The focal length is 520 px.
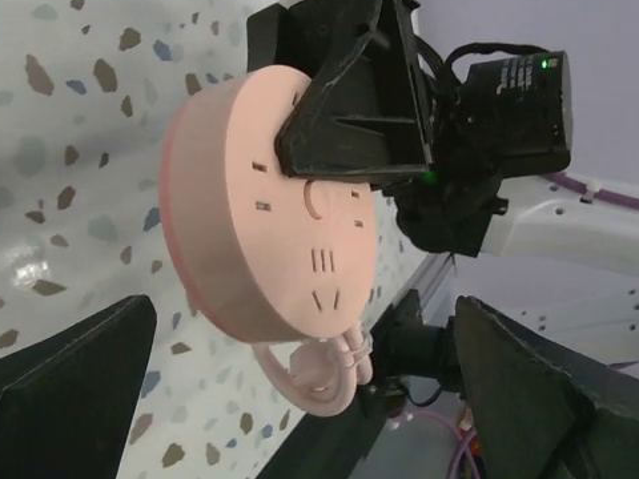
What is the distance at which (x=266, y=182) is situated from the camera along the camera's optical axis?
0.554ft

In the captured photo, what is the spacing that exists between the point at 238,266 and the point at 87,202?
16.7cm

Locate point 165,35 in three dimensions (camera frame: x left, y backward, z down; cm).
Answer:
(9.9, -33.0, -13.2)

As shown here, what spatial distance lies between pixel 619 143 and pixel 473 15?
274 mm

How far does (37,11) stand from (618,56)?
2.269 ft

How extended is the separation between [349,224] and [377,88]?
0.066 m

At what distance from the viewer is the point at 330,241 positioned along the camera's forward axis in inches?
7.76

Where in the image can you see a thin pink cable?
(344, 393)

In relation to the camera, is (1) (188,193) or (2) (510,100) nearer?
(1) (188,193)

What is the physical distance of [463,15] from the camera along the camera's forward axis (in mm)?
731

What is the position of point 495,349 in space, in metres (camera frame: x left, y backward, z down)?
(-0.038, -0.111, 0.023)

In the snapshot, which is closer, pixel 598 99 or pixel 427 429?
pixel 598 99

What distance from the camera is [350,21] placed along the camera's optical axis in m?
0.217

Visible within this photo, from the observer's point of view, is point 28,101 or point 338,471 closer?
point 28,101

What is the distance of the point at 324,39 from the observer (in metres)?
0.249

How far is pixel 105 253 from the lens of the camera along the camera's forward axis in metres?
0.298

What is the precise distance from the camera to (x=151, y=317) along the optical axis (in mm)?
148

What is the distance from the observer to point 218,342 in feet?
1.261
